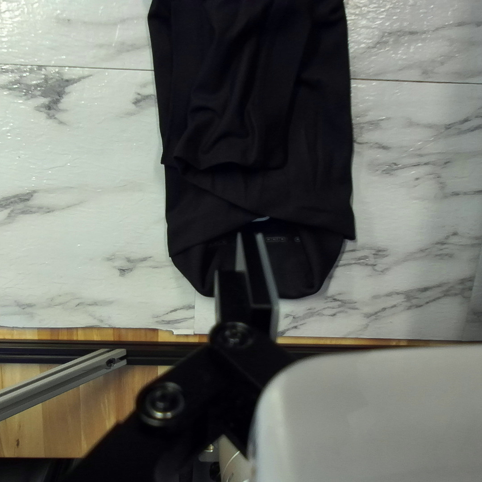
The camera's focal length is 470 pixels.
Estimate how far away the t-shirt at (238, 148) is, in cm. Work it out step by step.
True size ≈ 18.7 cm
Opposite edges: (163, 152), (352, 143)
Apparent size = √((352 - 163)² + (152 - 143)²) = 189 px
Distance = focal length × true size / apparent size = 470 × 18.7 / 189 = 46.5 cm
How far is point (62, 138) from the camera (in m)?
0.467
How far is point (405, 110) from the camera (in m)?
0.469
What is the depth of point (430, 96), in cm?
46.6
